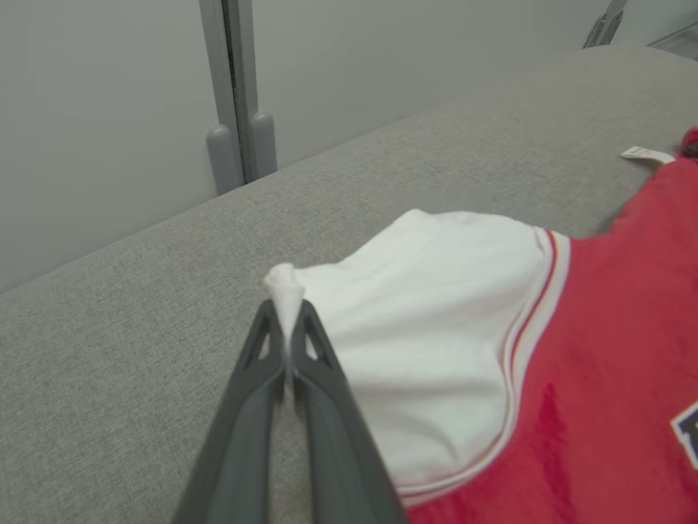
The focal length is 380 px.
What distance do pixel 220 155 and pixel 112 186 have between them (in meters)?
0.157

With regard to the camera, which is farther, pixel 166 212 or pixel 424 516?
pixel 166 212

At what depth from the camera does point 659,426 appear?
0.535ft

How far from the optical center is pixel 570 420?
0.161m

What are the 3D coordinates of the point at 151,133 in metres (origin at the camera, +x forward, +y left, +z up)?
(0.461, 0.254, 0.167)

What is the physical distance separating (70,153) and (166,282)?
0.330m

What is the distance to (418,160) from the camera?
30.6 centimetres

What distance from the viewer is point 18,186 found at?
0.387 m

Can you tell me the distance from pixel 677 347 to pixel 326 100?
560mm

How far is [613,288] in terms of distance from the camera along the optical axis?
0.208 m

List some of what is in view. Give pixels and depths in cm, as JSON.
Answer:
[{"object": "grey post", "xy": [234, 90], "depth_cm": 52.1}]

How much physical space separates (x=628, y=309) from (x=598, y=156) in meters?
0.177

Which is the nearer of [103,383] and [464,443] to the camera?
[464,443]

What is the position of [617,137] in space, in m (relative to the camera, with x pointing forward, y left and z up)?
(0.353, -0.228, 0.106)

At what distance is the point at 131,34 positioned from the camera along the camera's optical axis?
0.381 m

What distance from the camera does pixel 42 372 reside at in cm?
16.3

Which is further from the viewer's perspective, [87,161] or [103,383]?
[87,161]

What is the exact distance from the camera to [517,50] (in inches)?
34.41
